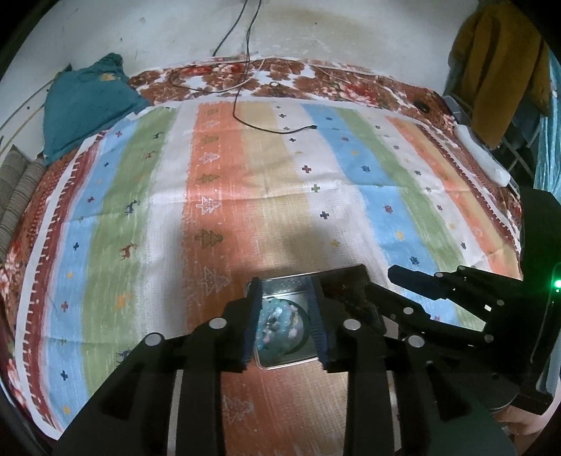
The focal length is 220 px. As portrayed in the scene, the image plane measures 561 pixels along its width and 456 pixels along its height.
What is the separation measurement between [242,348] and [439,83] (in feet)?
5.14

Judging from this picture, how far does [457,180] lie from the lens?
1.758ft

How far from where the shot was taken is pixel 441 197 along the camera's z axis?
45.5cm

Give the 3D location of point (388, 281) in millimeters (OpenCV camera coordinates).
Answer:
(160, 77, 296)

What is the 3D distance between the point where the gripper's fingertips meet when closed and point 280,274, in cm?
16.2

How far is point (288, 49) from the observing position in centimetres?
70.7

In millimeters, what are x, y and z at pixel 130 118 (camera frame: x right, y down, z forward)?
(-462, -339, 457)

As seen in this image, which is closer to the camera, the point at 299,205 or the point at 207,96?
the point at 299,205

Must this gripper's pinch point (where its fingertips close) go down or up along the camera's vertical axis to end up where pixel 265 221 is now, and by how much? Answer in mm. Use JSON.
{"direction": "up", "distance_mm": 50}

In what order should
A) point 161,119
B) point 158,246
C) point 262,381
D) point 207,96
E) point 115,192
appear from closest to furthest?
point 262,381 → point 158,246 → point 115,192 → point 161,119 → point 207,96

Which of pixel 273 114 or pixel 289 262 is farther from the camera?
pixel 273 114

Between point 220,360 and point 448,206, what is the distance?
60.0cm

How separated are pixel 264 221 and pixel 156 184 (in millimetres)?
215

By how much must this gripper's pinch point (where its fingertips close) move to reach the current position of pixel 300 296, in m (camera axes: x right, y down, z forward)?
(0.021, 0.050, 0.141)

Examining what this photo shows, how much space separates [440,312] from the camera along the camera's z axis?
275 millimetres

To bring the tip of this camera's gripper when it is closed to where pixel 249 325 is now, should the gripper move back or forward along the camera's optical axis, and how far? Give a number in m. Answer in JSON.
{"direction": "back", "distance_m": 0.048}

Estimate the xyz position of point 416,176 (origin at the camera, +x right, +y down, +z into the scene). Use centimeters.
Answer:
(34.8, -14.4, 47.8)

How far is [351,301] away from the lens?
254 mm

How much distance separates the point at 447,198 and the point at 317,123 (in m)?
0.42

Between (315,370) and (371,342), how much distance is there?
0.20 metres

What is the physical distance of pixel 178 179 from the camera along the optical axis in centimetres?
35.4

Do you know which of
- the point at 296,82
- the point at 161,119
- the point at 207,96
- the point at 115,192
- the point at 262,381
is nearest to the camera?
the point at 262,381

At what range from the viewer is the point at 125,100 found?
1.530ft

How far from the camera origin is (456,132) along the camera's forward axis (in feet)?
2.48

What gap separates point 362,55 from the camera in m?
0.74

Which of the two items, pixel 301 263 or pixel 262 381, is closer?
pixel 262 381

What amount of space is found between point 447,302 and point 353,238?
21.8 cm
